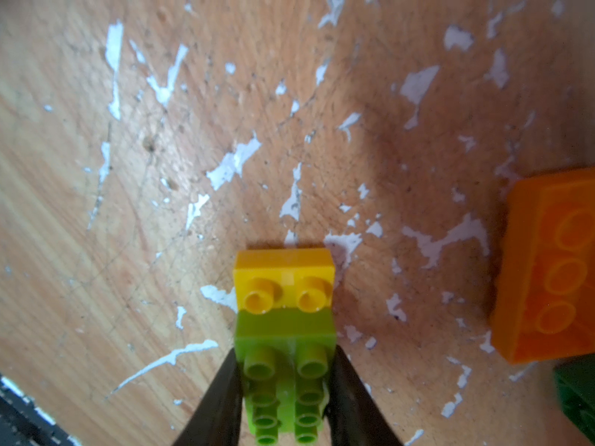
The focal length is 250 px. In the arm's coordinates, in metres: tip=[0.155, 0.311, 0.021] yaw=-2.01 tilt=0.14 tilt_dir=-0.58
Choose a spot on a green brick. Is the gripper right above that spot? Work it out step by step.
Green brick: pixel (284, 341)
Spot straight below the gripper: (287, 359)
Error right in the picture ≈ -0.002 m
Error up in the picture ≈ 0.020 m
Picture right, in the arm's axes = (cos(yaw), sin(yaw)) = (cos(-2.01), sin(-2.01)) = (-0.425, -0.905)
Picture up, in the arm's axes = (-sin(yaw), cos(yaw)) = (0.905, -0.425)
Move = error right × picture right + error up × picture up = -0.002 × (-0.425, -0.905) + 0.020 × (0.905, -0.425) = (0.019, -0.007) m
Goal = tip + move = (0.155, 0.311) + (0.019, -0.007) = (0.174, 0.304) m
Length of the move = √(0.019² + (-0.007)²) = 0.02025 m
Lined up (within 0.02 m)? 0.02025 ≥ 0.02, so no
